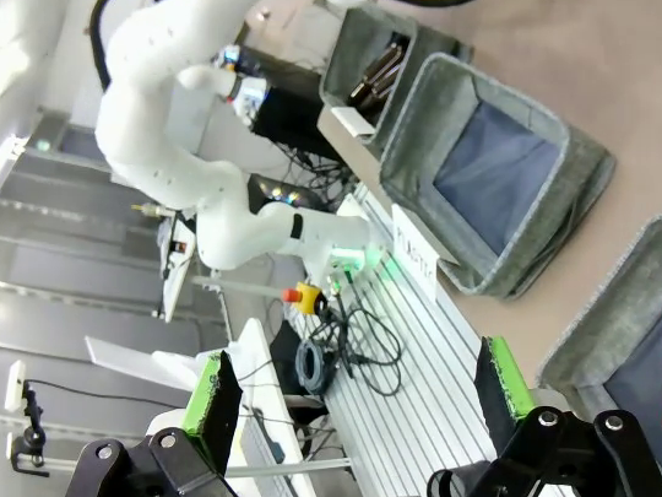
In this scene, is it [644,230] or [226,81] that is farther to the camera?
[226,81]

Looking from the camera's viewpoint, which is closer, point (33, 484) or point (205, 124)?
point (33, 484)

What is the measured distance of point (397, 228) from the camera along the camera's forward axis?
25.08 inches

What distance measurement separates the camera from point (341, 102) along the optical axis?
889mm

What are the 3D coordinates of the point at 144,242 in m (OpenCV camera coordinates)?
(-1.817, -0.060, 4.101)

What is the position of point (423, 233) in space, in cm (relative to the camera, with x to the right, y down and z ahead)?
(12.3, -2.0, 58.6)

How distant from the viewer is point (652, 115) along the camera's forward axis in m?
0.389

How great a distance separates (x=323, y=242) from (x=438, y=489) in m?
0.584

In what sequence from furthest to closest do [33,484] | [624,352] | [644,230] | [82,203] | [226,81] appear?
[82,203] → [33,484] → [226,81] → [624,352] → [644,230]

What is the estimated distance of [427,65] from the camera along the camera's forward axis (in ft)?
1.927

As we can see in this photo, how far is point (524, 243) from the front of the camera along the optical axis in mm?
446

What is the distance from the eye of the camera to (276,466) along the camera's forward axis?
0.925 meters

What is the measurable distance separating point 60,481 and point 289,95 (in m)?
2.730

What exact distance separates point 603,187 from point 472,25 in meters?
0.391

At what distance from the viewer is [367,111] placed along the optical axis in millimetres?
849

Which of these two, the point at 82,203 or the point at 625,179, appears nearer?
the point at 625,179

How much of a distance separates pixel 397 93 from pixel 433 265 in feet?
0.937

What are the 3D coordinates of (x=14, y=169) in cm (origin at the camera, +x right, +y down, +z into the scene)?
(-330.6, -81.6, 380.1)

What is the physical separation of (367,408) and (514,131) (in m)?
0.668

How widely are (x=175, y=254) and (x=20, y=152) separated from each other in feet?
10.404

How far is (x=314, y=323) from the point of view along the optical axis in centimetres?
121.3

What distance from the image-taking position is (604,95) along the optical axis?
17.60 inches

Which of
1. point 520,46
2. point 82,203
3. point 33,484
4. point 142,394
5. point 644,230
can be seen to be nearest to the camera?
point 644,230
